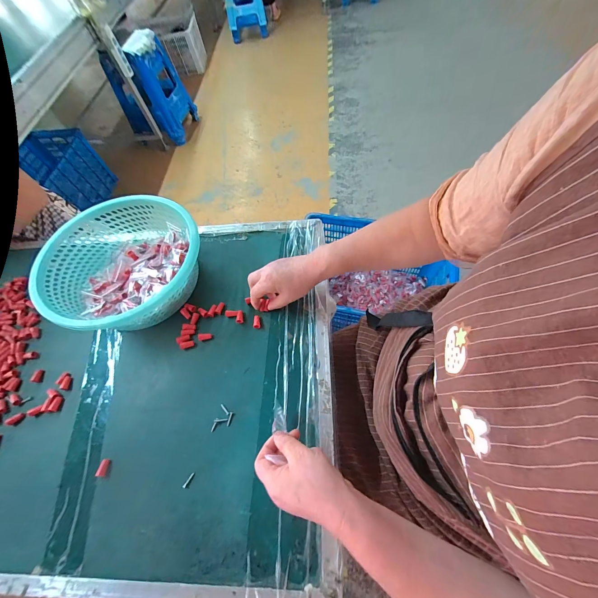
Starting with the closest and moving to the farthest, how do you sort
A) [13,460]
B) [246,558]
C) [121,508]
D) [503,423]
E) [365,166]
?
[503,423]
[246,558]
[121,508]
[13,460]
[365,166]

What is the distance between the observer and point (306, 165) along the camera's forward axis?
5.967 ft

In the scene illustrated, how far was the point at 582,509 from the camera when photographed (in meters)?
0.13

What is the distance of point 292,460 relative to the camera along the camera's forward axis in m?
0.30

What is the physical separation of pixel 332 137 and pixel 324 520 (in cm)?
219.6

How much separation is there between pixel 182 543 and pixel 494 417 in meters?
0.43

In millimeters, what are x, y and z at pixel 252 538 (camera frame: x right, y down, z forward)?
(-60, 311, 356)

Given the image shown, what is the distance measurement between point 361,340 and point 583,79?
0.39m

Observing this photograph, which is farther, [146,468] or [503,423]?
[146,468]

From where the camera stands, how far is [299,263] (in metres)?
0.44

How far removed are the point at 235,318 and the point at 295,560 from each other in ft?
1.15

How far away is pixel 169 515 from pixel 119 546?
75mm

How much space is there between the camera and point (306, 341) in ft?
1.55

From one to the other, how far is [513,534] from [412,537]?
121 millimetres

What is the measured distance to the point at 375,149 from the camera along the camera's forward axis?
72.85 inches

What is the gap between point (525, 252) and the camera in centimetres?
18.4

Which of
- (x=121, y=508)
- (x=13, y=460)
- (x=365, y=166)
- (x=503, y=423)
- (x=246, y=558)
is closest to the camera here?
(x=503, y=423)

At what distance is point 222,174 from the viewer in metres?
1.83

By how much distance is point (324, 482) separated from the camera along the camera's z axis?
0.28m

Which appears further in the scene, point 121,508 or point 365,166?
point 365,166

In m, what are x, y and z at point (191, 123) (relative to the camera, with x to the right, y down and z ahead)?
(-0.833, -1.362, 2.125)

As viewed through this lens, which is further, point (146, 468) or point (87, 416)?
point (87, 416)

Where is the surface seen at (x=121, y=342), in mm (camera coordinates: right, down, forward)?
(-331, 81, 512)
